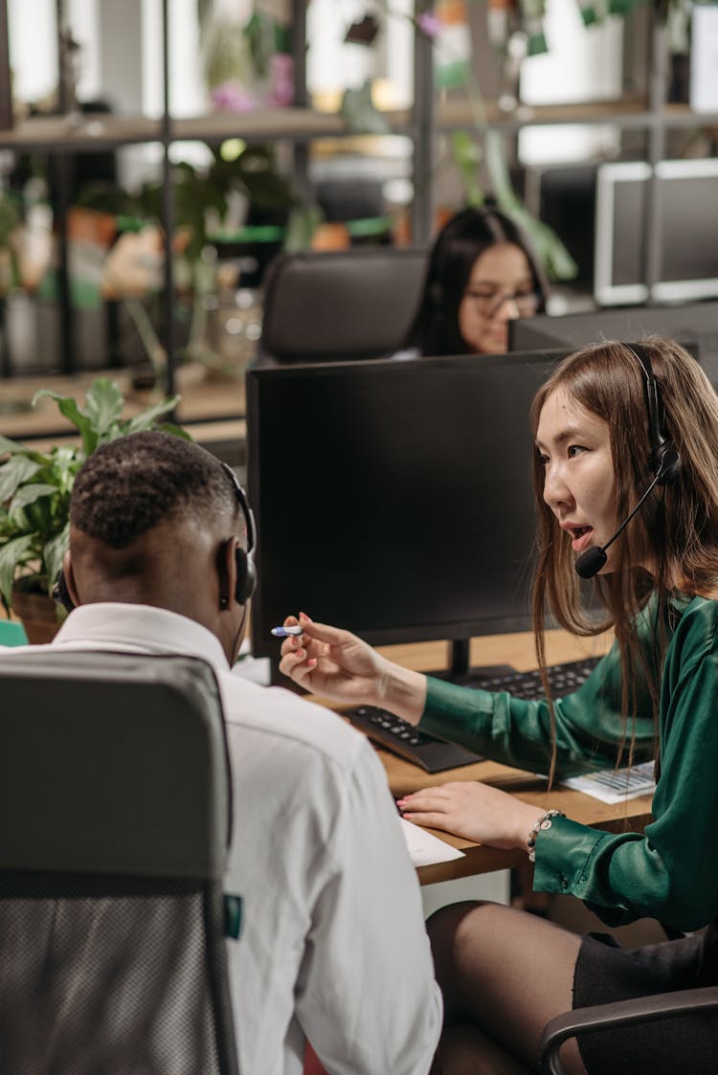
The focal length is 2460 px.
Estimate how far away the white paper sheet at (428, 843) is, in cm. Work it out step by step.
Edge pixels: (399, 819), (462, 856)
Actual size ≈ 7.0 cm
Size in the image = √((462 − 399)² + (856 − 819)²) = 73 px
Depth = focal length × actual size / size in the image = 2460 × 7.0 / 73 = 235.9 cm
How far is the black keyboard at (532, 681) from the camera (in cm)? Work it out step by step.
Edge pixels: (470, 684), (598, 663)
Actual size ≈ 14.4 cm
Size in the image = √((598 − 470)² + (684 − 663)²) = 130 px
Depth = focal length × actual size / size in the image = 2460 × 14.4 / 130 = 272.5 cm
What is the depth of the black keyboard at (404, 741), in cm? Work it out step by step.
Edge pixels: (343, 711), (459, 768)
Actual size ≈ 13.7 cm
Size in the image = √((459 − 343)² + (768 − 711)²) = 129 px
Depth = focal length × actual size / size in the image = 2460 × 13.7 / 129 = 261.3 cm
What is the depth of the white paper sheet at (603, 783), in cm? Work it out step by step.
Edge pixels: (565, 787), (654, 770)
Actual size ≈ 9.3 cm
Size in the image = √((654 − 565)² + (787 − 770)²) = 91 px
Depth = focal length × actual size / size in the image = 2460 × 9.3 / 91 = 251.4 cm
